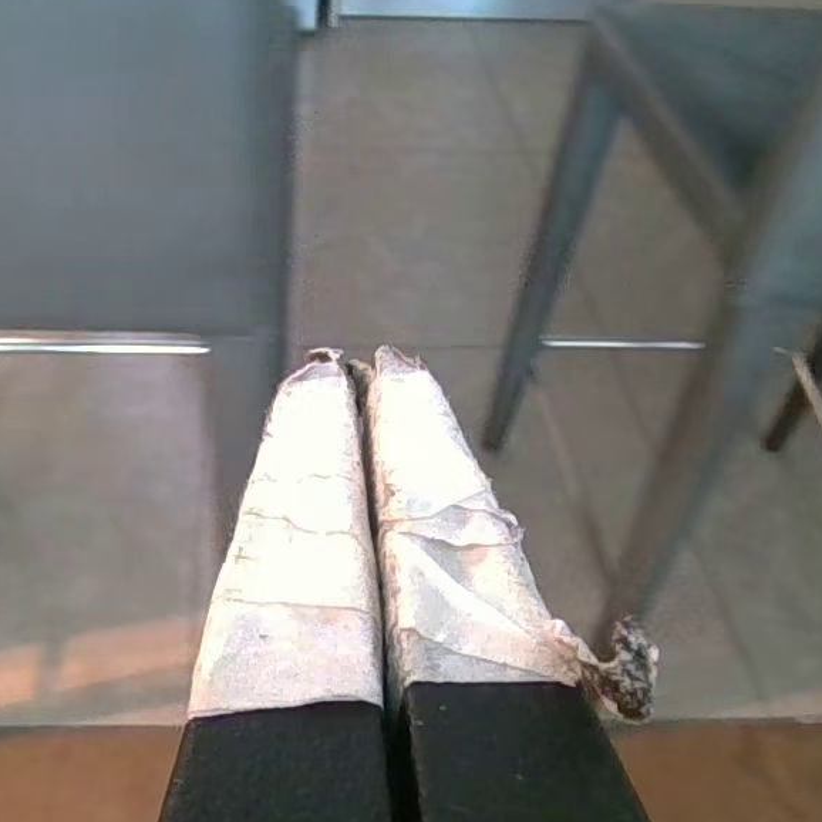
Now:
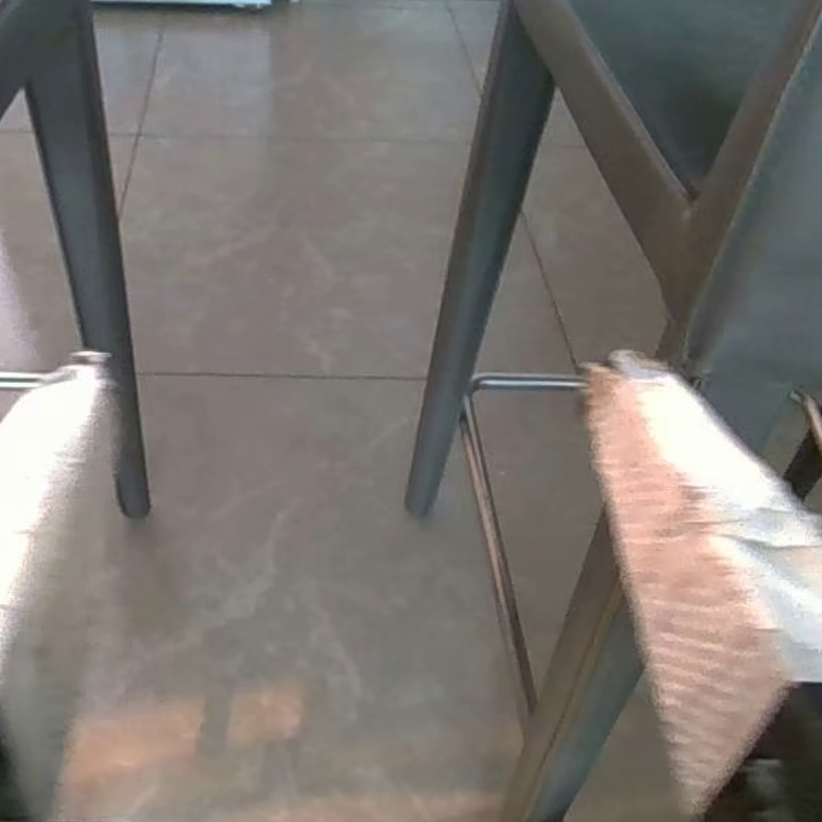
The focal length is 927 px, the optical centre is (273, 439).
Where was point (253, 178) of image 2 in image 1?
[321, 183]
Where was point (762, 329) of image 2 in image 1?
[782, 277]
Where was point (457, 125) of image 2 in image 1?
[488, 136]
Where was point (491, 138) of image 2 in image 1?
[570, 159]
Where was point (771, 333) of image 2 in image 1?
[787, 280]
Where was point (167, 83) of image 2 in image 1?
hidden
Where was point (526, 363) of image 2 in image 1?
[565, 333]
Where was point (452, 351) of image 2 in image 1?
[529, 318]
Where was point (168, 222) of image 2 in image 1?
hidden
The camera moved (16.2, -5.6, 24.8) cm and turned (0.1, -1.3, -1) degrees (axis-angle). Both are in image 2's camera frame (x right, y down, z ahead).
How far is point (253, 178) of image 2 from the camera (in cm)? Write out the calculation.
Same point in image 1: (321, 183)
Lens distortion: small
With the camera's turn undone = (321, 183) rotated by (-0.1, 1.3, 1) degrees = (347, 185)
Shift in x = 347 − 253 = 94 px
Pixels from centre = 347 − 273 = 74 px
Depth = (focal length × move right − pixels from centre × move ahead) ÷ shift = (927 × 16.2 − 74 × 24.8) ÷ 94 = (15017.4 − 1835.2) ÷ 94 = 13182.2 ÷ 94 = 140.2 cm
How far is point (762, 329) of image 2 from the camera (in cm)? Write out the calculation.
Same point in image 1: (782, 277)
Lens distortion: small
With the camera's turn undone = (782, 277) rotated by (-0.1, 1.3, 1) degrees = (812, 286)
Shift in x = 812 − 762 = 50 px
Pixels from centre = 812 − 273 = 539 px
Depth = (focal length × move right − pixels from centre × move ahead) ÷ shift = (927 × 16.2 − 539 × 24.8) ÷ 50 = (15017.4 − 13367.2) ÷ 50 = 1650.2 ÷ 50 = 33.0 cm
